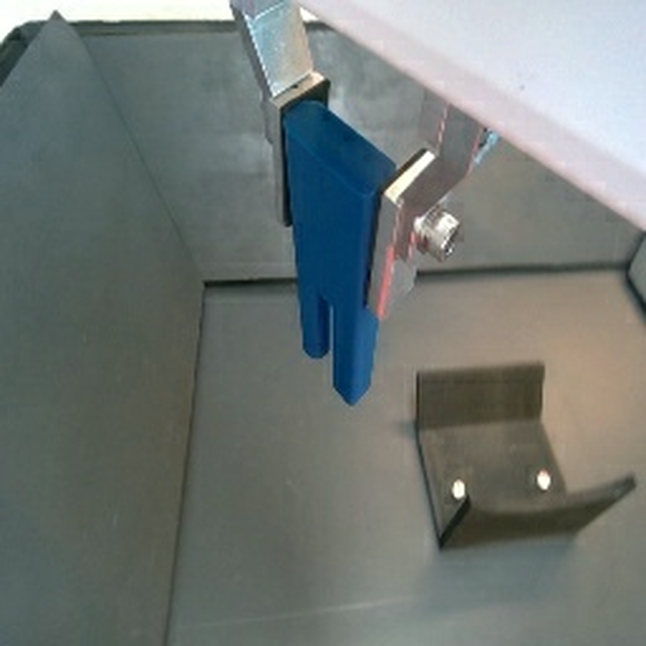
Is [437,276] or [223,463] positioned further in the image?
[437,276]

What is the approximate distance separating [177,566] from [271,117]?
0.894ft

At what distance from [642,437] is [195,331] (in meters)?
0.43

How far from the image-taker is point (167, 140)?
1.360 ft

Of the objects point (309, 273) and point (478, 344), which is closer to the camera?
point (309, 273)

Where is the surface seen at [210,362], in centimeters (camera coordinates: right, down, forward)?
(-10.4, 2.7, 39.2)

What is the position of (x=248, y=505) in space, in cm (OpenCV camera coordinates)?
(-5.5, 11.2, 32.6)

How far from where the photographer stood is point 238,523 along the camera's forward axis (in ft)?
1.05

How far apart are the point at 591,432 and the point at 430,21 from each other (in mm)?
397

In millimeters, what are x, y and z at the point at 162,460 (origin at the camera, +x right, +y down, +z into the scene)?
(-123, 82, 317)

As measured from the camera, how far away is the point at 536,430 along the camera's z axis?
360 mm

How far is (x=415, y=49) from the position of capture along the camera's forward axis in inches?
3.01

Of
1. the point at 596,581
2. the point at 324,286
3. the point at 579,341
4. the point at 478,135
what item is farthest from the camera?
the point at 579,341

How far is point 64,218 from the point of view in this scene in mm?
317

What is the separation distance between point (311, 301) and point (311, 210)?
0.138 feet

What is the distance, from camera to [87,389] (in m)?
0.29

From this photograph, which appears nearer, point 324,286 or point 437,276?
point 324,286

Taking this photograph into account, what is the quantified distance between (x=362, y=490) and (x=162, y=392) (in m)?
0.18

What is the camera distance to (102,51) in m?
0.40

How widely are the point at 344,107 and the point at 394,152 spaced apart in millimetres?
67

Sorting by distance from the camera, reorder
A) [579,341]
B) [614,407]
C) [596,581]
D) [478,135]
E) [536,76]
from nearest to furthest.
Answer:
[536,76] → [478,135] → [596,581] → [614,407] → [579,341]

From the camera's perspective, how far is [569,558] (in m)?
0.31

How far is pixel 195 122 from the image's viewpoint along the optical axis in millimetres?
415
